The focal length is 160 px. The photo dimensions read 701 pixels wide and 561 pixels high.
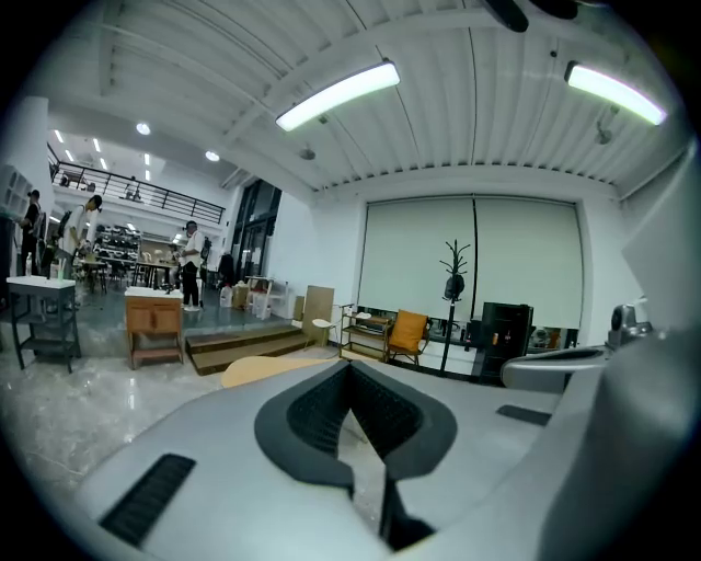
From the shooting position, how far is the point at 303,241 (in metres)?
3.392

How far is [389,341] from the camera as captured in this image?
2.066 metres

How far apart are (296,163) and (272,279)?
2.045 metres

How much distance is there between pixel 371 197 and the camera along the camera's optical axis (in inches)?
109.61

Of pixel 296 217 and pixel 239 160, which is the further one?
pixel 296 217

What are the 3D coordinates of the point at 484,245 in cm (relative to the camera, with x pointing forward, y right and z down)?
(195.9, 190.9, -49.6)

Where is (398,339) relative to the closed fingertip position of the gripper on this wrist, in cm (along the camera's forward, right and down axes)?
(190.1, 60.2, 69.4)

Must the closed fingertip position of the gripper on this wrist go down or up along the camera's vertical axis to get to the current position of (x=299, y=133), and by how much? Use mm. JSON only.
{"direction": "up", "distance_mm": 1975}

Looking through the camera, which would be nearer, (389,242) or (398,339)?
(398,339)

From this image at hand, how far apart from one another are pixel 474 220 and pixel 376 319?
6.736ft

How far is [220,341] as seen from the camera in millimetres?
1751

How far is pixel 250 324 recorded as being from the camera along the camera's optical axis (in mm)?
2427

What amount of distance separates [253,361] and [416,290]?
220.9 cm

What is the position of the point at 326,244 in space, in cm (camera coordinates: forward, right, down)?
(306.9, -44.1, -67.8)

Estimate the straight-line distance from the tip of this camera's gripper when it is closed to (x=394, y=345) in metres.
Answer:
2.101

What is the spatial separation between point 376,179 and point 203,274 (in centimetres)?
362.0

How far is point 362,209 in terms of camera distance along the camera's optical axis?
283.2 cm

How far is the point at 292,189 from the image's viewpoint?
2825 mm

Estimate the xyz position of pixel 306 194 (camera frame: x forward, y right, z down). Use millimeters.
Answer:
(3110, -902, -1767)

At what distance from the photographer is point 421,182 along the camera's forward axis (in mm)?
2165

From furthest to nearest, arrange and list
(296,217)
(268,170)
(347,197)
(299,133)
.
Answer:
(296,217) → (347,197) → (268,170) → (299,133)

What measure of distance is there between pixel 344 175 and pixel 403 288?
2.199 metres

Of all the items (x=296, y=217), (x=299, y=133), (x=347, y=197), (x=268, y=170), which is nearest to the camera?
(x=299, y=133)

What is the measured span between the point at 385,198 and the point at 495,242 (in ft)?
6.330

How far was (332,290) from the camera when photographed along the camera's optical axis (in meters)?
2.899

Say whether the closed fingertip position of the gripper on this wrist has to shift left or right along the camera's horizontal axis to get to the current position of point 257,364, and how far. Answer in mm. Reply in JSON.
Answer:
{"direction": "left", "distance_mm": 662}

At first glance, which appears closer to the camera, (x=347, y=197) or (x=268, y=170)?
(x=268, y=170)
